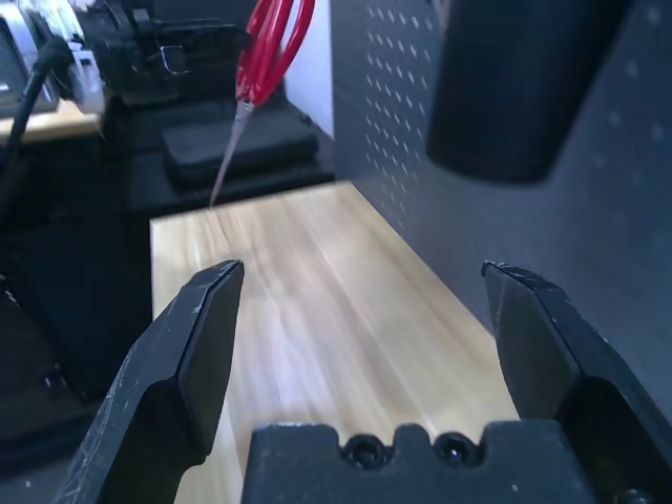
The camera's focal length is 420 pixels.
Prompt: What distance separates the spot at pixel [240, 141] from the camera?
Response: About 35.9 inches.

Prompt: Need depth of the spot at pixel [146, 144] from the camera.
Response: About 42.7 inches.

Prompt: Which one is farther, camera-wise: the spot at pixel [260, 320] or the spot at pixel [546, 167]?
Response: The spot at pixel [260, 320].

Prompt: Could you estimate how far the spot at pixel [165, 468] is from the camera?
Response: About 3.1 inches.

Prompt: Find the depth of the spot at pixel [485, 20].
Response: About 6.3 inches.

